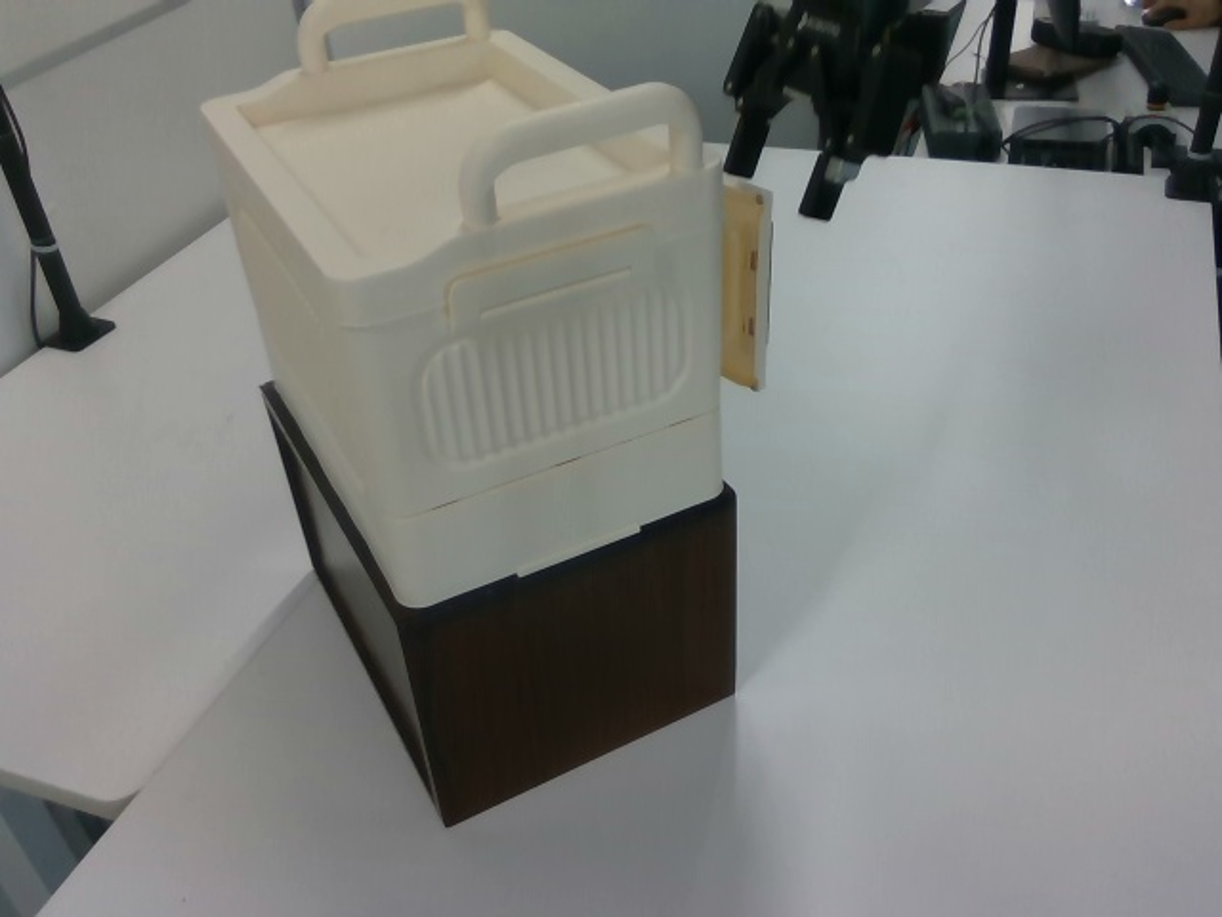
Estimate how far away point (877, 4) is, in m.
0.661
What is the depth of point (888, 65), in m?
0.646
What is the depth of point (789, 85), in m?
0.714
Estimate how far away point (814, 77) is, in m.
0.684
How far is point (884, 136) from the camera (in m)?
0.665
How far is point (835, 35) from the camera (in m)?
0.680
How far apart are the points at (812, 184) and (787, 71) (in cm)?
8.1
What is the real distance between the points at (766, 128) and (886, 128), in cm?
11.6
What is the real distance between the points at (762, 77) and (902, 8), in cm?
9.4
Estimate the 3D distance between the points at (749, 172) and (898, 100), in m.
0.136
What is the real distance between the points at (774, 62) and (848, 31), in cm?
6.0
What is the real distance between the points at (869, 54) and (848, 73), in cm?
1.7
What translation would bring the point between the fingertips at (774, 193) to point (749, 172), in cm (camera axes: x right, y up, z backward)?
-1.2, 2.2, -3.5
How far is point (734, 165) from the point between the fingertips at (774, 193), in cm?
4.3
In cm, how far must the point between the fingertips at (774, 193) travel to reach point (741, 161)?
4.3
